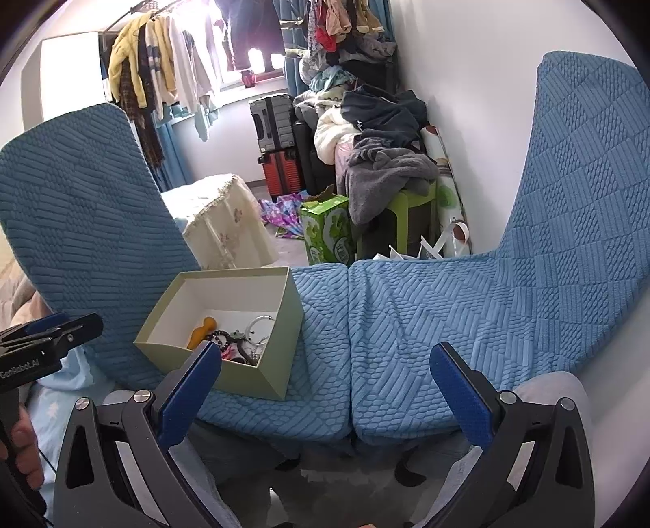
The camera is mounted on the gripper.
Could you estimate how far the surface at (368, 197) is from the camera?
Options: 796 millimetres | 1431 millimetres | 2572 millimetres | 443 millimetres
796 millimetres
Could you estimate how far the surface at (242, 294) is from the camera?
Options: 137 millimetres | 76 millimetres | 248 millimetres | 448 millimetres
448 millimetres
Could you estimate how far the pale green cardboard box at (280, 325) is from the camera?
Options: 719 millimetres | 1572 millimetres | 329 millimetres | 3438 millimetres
329 millimetres
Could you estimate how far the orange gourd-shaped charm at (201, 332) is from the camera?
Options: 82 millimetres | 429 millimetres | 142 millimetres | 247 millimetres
429 millimetres
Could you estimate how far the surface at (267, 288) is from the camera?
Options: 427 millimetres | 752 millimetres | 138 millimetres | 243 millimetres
427 millimetres
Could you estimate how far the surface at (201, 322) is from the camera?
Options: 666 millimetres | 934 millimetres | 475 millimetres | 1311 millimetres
475 millimetres
